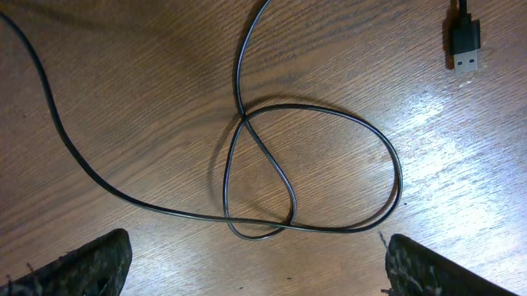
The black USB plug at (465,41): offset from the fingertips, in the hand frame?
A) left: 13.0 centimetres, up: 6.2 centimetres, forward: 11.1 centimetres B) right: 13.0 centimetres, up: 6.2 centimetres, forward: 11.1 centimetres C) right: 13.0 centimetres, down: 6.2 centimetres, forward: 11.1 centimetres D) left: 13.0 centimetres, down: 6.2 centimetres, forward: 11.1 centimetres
B
